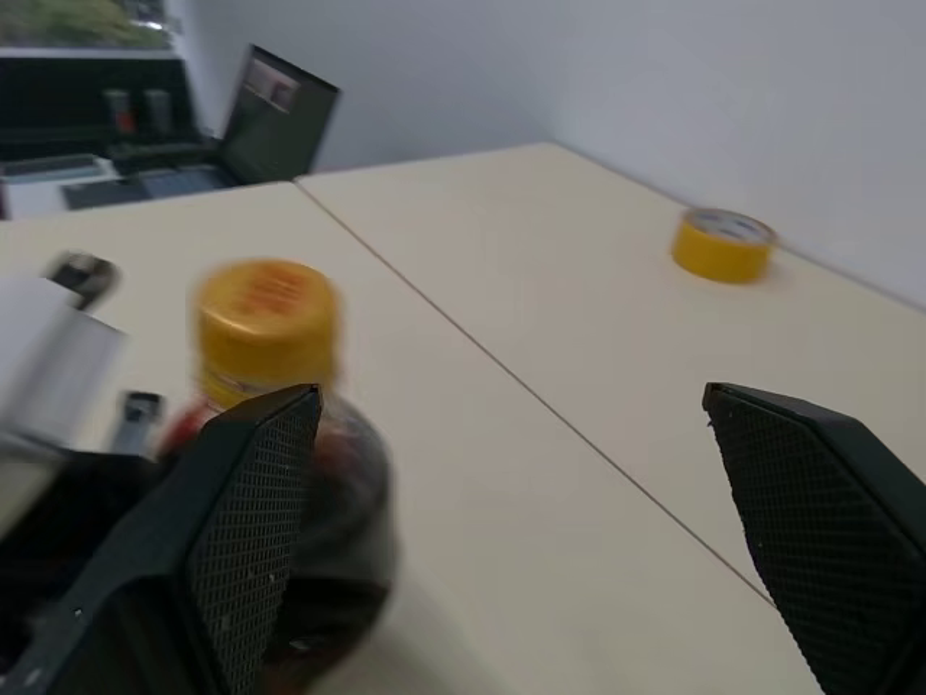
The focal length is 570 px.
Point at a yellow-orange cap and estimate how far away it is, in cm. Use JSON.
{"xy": [265, 317], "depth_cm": 11.9}
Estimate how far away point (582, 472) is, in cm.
32.4
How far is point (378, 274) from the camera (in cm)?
49.0
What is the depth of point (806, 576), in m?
0.074
